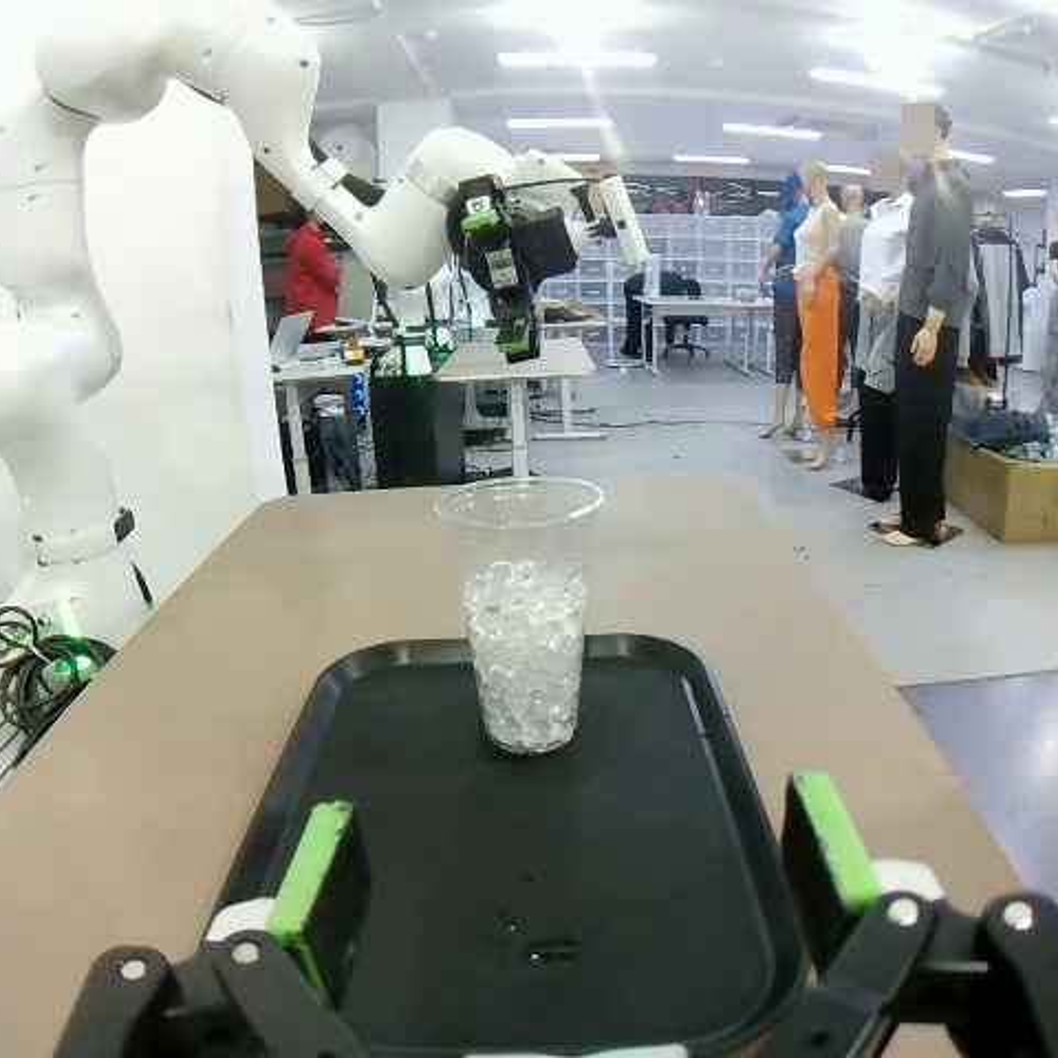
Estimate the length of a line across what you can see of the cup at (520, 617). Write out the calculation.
True span ~ 15.2 cm
Opposite edges: (520, 479), (520, 752)
Span in the image = 752 - 479 = 273 px
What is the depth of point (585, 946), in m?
0.308
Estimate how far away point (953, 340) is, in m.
2.701
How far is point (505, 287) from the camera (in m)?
0.602
